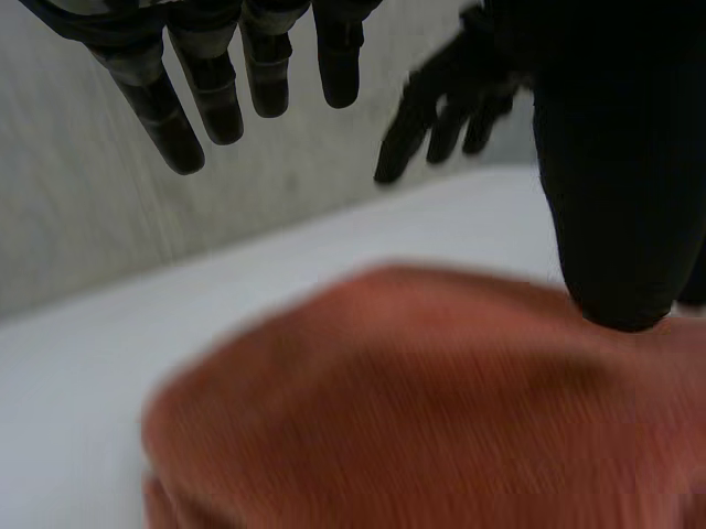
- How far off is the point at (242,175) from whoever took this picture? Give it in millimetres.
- roughly 656 millimetres
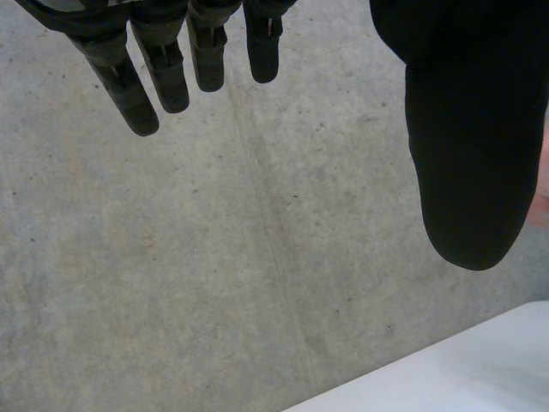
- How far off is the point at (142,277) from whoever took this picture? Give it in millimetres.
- roughly 662 millimetres
